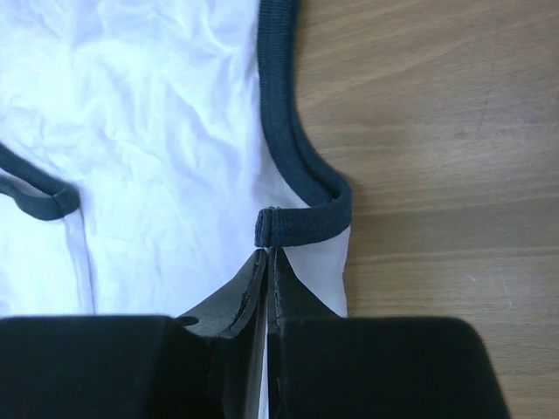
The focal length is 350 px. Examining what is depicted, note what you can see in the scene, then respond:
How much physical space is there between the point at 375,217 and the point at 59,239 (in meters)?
0.228

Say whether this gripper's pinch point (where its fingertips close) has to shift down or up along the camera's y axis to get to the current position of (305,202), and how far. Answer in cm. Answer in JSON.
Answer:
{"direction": "up", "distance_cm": 2.4}

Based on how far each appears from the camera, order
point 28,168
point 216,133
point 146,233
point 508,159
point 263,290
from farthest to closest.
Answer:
1. point 28,168
2. point 146,233
3. point 216,133
4. point 508,159
5. point 263,290

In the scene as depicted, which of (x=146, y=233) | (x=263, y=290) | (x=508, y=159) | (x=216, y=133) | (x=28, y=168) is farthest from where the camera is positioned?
(x=28, y=168)

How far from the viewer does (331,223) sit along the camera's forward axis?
169mm

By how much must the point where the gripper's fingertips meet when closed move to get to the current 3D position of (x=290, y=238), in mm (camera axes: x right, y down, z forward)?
(9, -8, 2)

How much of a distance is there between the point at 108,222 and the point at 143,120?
76mm

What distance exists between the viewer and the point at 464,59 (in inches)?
6.67

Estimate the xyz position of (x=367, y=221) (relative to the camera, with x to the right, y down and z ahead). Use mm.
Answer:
(49, 5, 195)

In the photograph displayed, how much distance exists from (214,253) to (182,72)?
4.51 inches

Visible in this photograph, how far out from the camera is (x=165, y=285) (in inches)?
9.40

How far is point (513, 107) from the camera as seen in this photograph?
6.55 inches

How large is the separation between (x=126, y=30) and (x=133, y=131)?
2.53 inches

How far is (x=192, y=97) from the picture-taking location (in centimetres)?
21.3

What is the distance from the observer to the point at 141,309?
0.248m

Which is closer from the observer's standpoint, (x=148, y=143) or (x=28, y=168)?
(x=148, y=143)

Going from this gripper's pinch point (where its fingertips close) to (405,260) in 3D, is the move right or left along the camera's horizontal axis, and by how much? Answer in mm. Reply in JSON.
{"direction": "right", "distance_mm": 75}

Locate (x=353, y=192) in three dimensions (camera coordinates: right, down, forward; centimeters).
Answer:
(4.1, -1.1, 19.5)

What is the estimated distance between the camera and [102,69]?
23.0cm

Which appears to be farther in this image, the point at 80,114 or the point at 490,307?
the point at 80,114

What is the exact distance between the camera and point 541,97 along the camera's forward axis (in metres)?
0.163

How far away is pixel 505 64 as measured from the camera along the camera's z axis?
16.5 cm

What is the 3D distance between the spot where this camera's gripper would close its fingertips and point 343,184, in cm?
6.7

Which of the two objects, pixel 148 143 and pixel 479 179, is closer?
pixel 479 179

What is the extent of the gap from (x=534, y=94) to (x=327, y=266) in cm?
13.1

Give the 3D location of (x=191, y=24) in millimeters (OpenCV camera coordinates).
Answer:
(-54, -113, 206)

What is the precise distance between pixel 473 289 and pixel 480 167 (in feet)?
0.214
